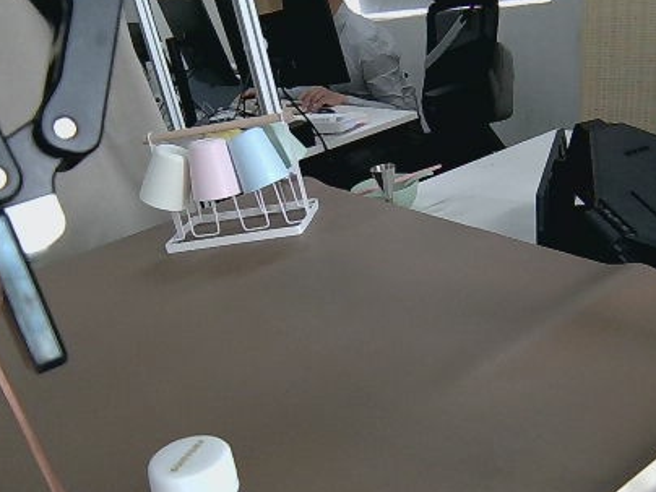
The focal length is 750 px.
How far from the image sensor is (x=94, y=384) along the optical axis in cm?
83.7

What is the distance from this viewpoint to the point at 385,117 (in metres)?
2.376

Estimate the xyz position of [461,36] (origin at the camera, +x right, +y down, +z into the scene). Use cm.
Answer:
(53.8, -83.8, 302.1)

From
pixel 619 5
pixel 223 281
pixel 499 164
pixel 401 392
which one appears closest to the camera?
pixel 401 392

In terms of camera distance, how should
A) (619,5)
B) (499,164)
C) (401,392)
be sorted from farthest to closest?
(619,5) → (499,164) → (401,392)

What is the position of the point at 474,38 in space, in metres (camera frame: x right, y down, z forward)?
(0.581, -0.820, 2.972)

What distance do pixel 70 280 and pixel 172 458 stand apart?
98.8cm

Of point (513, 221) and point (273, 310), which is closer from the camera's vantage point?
point (273, 310)

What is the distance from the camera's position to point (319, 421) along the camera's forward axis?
66.3 centimetres

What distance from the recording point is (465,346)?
72.4cm

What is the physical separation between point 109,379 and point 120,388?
34mm

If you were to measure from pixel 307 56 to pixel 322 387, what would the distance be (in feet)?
5.378

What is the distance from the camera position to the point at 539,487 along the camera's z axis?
0.516 meters

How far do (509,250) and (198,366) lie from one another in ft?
1.302

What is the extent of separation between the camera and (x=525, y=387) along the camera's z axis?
63.7 cm

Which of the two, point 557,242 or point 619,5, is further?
point 619,5

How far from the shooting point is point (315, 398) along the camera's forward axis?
700 mm

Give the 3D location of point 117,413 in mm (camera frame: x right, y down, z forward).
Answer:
(-210, 168, 766)

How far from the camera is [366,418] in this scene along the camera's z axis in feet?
2.135

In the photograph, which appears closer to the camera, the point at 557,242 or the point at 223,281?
the point at 557,242

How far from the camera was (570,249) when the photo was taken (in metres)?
0.903

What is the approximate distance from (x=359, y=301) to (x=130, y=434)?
299 mm

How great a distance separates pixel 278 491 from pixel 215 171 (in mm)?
634
